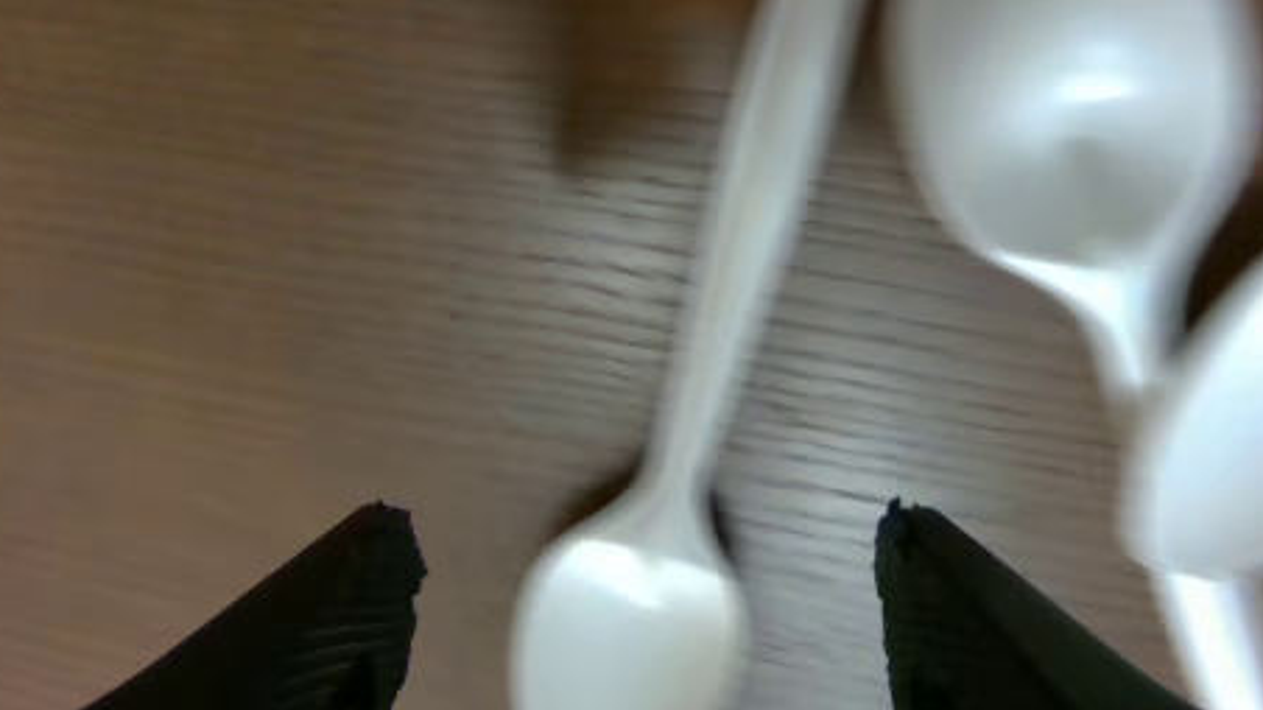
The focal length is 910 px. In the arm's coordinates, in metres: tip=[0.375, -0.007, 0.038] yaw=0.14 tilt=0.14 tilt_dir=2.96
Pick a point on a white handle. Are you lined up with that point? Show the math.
White handle: pixel (811, 6)
Where the gripper would land: (674, 326)
Error right in the image ~ 0.017 m
Error up in the image ~ 0.049 m
Image right, in the arm's axes = (cos(yaw), sin(yaw)) = (cos(0.14), sin(0.14)) = (0.990, 0.140)
Image up, in the arm's axes = (-sin(yaw), cos(yaw)) = (-0.140, 0.990)
Move = error right * image right + error up * image up = 0.017 * (0.990, 0.140) + 0.049 * (-0.140, 0.990) = (0.010, 0.051) m
Target = tip + move = (0.375, -0.007) + (0.010, 0.051) = (0.385, 0.044) m
Distance to move = sqrt(0.010**2 + 0.051**2) = 0.052 m
Lined up (within 0.02 m)? 0.052 >= 0.02, so no
